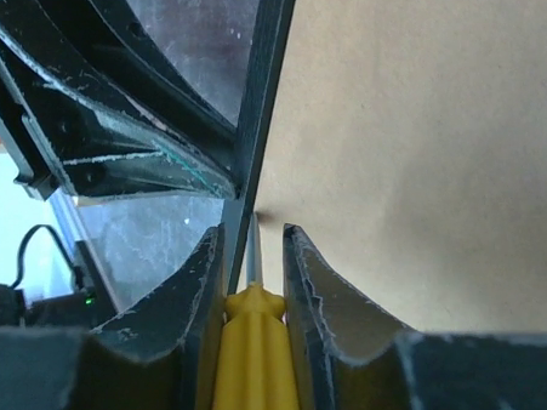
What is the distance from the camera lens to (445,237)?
147 mm

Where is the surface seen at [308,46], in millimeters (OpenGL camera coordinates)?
(13, 58, -188)

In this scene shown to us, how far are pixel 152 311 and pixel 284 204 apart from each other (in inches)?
5.18

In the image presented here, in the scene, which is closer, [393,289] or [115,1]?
[393,289]

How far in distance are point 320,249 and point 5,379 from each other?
168 mm

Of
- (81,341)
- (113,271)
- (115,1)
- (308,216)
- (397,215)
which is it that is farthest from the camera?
(113,271)

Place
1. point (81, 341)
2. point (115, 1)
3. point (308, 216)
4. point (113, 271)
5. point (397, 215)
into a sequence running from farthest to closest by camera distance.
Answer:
point (113, 271), point (115, 1), point (308, 216), point (397, 215), point (81, 341)

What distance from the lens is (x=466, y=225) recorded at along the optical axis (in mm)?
141

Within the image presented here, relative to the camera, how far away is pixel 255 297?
0.384 ft

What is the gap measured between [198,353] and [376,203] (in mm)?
108

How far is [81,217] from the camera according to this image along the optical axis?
59.3 cm

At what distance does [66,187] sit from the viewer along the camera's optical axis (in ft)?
0.815

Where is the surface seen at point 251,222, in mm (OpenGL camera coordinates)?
(-10, -8, -235)

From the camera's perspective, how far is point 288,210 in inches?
8.37

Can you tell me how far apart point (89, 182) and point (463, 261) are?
0.175 m

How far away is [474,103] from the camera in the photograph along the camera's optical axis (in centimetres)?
13.4

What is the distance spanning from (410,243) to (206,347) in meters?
0.093

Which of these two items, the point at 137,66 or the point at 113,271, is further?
the point at 113,271

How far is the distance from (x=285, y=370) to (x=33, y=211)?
78.6cm

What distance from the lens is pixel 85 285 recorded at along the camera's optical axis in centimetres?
55.3

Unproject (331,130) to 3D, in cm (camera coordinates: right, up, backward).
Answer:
(2.0, 2.6, -18.3)

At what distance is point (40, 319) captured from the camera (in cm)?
50.1
